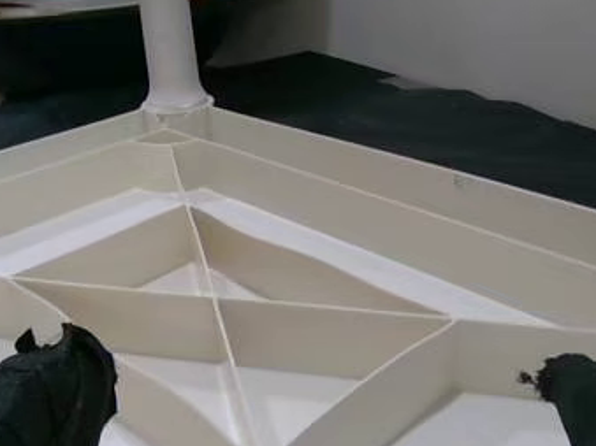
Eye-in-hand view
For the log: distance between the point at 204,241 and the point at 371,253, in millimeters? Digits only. 89
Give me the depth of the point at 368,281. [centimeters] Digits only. 32.6
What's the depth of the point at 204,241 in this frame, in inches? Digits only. 14.8
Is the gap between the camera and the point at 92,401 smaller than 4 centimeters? No.
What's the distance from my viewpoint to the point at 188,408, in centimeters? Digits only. 24.0
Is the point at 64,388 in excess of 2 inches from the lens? Yes.
